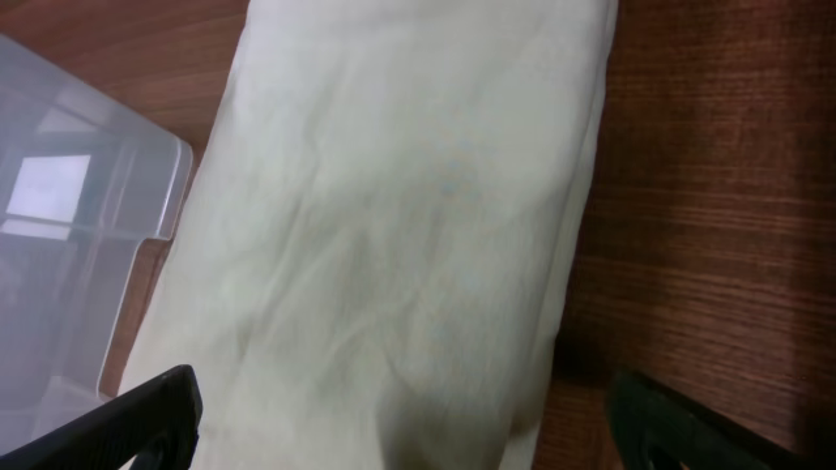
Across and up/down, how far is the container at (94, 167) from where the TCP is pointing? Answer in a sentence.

The alignment correction needed for the container at (94, 167) in the end effector's frame is 174 mm left and 9 mm up.

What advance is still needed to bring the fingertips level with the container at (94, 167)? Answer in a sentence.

The gripper's remaining advance to be level with the container at (94, 167) is 148 mm.

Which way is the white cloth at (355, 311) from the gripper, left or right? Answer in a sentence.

The white cloth at (355, 311) is positioned to the gripper's left.

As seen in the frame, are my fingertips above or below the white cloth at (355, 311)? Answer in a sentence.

In the frame, the fingertips are below the white cloth at (355, 311).

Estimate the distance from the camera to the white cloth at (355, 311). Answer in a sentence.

The camera's distance to the white cloth at (355, 311) comes out to 146 mm.

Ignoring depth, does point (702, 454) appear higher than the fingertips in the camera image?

No.

